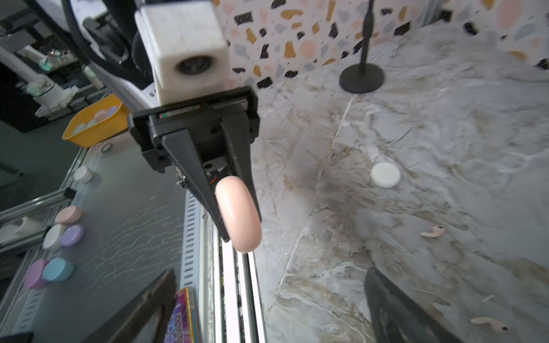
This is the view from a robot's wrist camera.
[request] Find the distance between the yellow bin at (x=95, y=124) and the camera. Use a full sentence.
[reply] Relative to the camera, the yellow bin at (x=95, y=124) sits at a depth of 65.2 cm.
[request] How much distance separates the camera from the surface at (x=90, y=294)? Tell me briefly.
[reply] The camera depth at the surface at (x=90, y=294) is 39.2 cm.
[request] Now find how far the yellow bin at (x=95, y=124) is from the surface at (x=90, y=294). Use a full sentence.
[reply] A straight line from the surface at (x=90, y=294) to the yellow bin at (x=95, y=124) would be 51.5 cm long.
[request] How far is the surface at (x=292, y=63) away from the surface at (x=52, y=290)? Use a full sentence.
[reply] The surface at (x=292, y=63) and the surface at (x=52, y=290) are 84.8 cm apart.
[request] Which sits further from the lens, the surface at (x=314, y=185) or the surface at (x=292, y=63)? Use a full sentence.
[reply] From the camera's viewpoint, the farther of the surface at (x=292, y=63) and the surface at (x=314, y=185) is the surface at (x=292, y=63).
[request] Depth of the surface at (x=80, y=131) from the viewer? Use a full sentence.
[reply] From where the picture was taken, the surface at (x=80, y=131) is about 66.0 cm away.
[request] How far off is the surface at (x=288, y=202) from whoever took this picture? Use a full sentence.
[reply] The surface at (x=288, y=202) appears at a camera distance of 39.9 cm.
